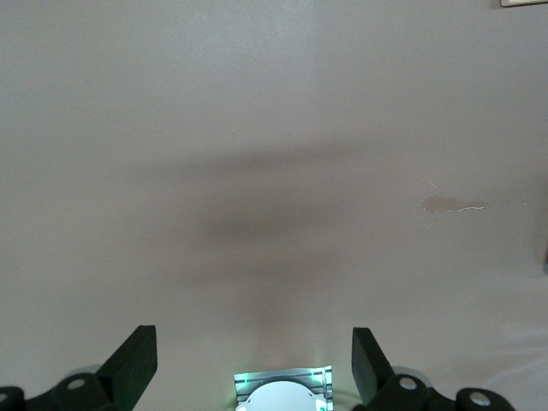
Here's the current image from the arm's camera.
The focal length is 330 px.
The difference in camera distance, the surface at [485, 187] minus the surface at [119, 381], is 41.7 centimetres.
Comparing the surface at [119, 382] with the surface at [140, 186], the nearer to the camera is the surface at [119, 382].
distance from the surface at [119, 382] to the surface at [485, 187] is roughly 58.2 centimetres
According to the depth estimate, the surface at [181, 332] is 60.5 centimetres from the camera.
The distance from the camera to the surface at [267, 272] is 56.8 centimetres.
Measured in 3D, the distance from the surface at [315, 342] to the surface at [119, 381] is 56.2 centimetres.
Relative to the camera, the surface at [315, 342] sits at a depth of 62.9 centimetres.
